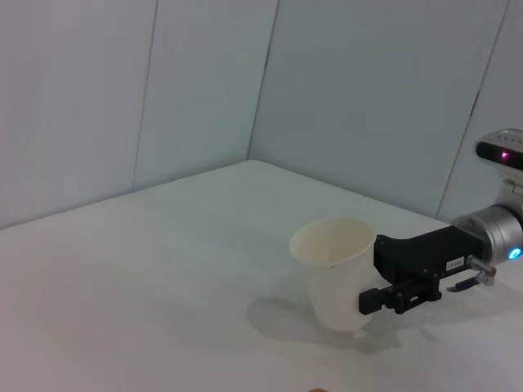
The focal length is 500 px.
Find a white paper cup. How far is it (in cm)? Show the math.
Location: (333, 248)
Edges: (333, 218), (333, 329)
Span in the image = 329 - 218 = 111 px
Real span: about 10.0 cm
Distance = focal length * real span / span in the image = 500 * 10.0 / 111 = 45.0 cm
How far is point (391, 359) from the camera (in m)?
0.447
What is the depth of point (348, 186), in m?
0.940
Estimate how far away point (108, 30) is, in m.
0.558
